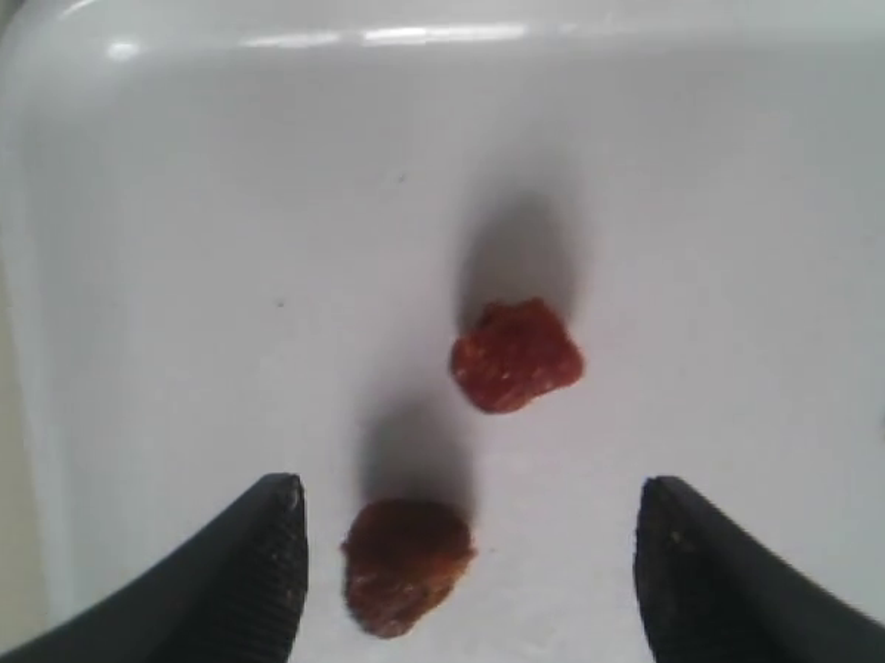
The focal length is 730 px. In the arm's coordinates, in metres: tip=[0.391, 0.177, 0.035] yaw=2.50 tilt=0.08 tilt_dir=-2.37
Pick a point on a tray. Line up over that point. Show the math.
Tray: at (263, 200)
Spot straight below the gripper: (462, 401)
Gap right in the picture ≈ -0.044 m
Gap up in the picture ≈ 0.045 m
Picture right, in the arm's axes = (cos(yaw), sin(yaw)) = (cos(2.50), sin(2.50)) = (-0.801, 0.598)
Picture up, in the arm's axes = (-sin(yaw), cos(yaw)) = (-0.598, -0.801)
Move = gap right × picture right + gap up × picture up = -0.044 × (-0.801, 0.598) + 0.045 × (-0.598, -0.801) = (0.008, -0.062) m
Goal = tip + move = (0.391, 0.177) + (0.008, -0.062) = (0.399, 0.115) m
Distance to move = √(0.008² + (-0.062)²) = 0.063 m
Lined up already (within 0.02 m)? 0.063 ≥ 0.02, so no
